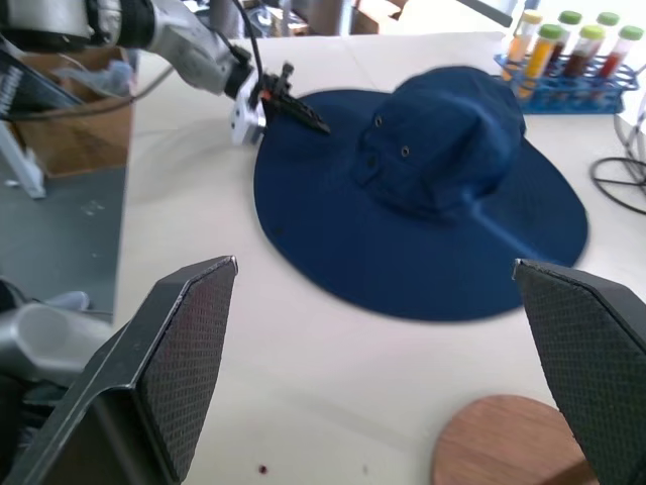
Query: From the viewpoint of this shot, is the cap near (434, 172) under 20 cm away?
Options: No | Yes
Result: No
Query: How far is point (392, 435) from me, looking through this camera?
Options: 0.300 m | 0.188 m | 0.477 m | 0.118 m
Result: 0.300 m
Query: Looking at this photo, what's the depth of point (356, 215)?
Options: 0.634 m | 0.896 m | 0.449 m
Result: 0.449 m
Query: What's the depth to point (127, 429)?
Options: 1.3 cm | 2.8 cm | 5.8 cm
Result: 5.8 cm
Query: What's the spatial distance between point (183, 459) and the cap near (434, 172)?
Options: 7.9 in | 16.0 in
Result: 16.0 in
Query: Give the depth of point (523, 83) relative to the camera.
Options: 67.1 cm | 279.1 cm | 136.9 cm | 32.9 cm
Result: 67.1 cm
